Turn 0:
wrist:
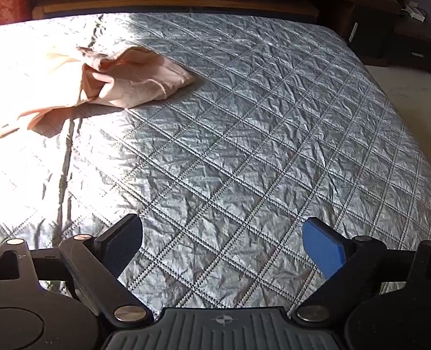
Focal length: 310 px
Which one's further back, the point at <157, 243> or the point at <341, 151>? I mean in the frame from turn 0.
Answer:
the point at <341, 151>
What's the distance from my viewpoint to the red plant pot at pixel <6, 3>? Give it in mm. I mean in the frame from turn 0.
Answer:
~841 mm
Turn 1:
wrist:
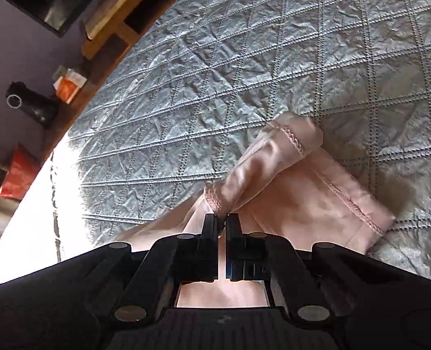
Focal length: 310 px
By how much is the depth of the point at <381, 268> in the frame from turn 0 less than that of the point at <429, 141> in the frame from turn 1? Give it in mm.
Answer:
103 mm
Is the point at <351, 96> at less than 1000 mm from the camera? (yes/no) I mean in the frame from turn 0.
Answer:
yes
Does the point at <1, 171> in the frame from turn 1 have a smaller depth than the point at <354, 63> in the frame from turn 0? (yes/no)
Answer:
no
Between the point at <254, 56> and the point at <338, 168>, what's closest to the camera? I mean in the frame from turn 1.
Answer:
the point at <338, 168>
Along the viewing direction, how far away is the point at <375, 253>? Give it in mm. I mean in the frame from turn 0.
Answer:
~81 mm
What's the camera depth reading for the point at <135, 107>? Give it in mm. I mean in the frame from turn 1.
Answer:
~458 mm
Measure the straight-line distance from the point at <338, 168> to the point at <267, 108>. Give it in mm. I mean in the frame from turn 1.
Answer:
~124 mm
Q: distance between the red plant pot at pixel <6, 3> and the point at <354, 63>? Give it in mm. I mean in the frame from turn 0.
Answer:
~1203 mm
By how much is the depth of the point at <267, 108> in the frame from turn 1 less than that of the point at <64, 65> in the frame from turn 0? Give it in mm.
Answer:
187 mm
